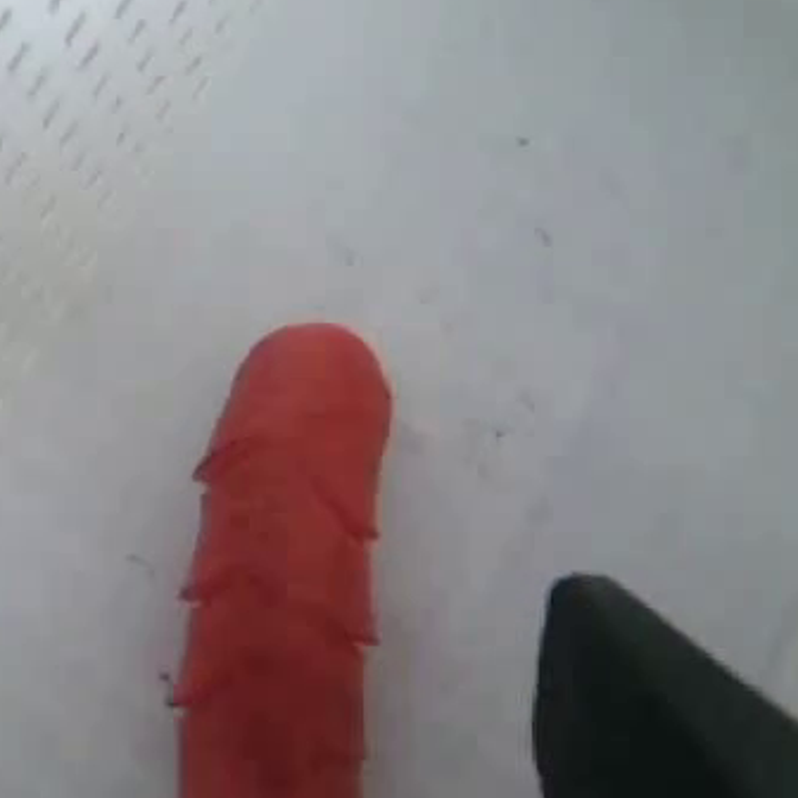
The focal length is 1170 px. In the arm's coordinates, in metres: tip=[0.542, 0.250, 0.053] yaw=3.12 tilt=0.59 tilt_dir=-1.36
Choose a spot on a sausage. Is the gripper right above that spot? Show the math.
Sausage: at (286, 454)
Where the gripper would land: (298, 640)
Gap right in the image ≈ -0.003 m
Gap up in the image ≈ 0.027 m
Image right, in the arm's axes = (cos(yaw), sin(yaw)) = (cos(3.12), sin(3.12)) = (-1.000, 0.022)
Image up, in the arm's axes = (-sin(yaw), cos(yaw)) = (-0.022, -1.000)
Move = gap right * image right + gap up * image up = -0.003 * (-1.000, 0.022) + 0.027 * (-0.022, -1.000) = (0.002, -0.027) m
New position = tip + move = (0.542, 0.250) + (0.002, -0.027) = (0.544, 0.223) m
Distance to move = sqrt(0.002^2 + (-0.027)^2) = 0.027 m
Lined up (within 0.02 m)? 0.027 >= 0.02, so no
